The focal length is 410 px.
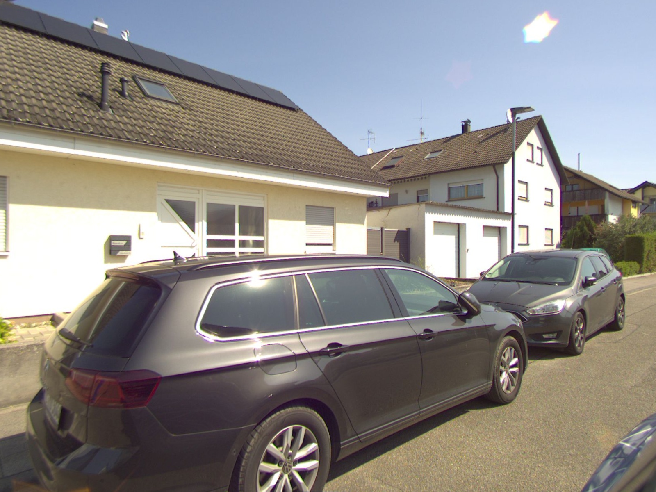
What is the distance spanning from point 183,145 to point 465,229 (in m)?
11.9

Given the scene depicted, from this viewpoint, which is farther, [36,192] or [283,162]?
[283,162]

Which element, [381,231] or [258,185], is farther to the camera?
[381,231]

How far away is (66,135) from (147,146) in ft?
4.30

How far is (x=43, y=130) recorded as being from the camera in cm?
620

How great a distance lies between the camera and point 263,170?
30.7ft

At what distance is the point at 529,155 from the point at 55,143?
91.9ft

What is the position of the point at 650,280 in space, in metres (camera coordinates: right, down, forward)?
(14.11, 1.44, 18.70)

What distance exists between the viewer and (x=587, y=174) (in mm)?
47294

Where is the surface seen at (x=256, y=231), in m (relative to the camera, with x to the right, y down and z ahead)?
(-1.82, -0.35, 10.29)

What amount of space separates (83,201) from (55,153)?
0.90 meters

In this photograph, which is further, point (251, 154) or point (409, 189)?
point (409, 189)

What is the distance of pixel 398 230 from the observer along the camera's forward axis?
1421 cm

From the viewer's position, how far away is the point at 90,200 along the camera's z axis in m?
7.27

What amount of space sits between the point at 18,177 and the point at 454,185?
25503 mm

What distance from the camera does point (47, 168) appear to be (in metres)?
6.80

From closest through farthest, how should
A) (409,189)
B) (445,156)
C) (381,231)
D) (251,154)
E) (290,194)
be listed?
(251,154) < (290,194) < (381,231) < (445,156) < (409,189)

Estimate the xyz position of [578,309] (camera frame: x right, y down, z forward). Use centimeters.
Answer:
(347, 85, 587)

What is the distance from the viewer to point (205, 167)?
27.3 feet

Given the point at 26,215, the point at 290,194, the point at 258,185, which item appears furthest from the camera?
the point at 290,194

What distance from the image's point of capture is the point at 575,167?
4995 cm

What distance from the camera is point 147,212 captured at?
803 centimetres

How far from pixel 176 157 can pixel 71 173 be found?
1.86 metres
